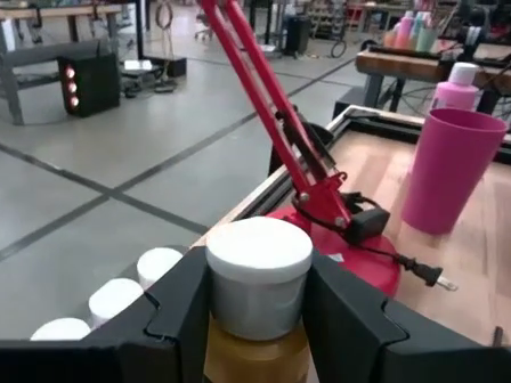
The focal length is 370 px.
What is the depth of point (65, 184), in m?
2.235
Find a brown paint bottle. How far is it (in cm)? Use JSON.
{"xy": [258, 246], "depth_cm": 9.5}
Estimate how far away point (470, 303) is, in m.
0.337
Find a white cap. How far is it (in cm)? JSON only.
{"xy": [156, 261], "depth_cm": 20.9}
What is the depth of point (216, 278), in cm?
9.2
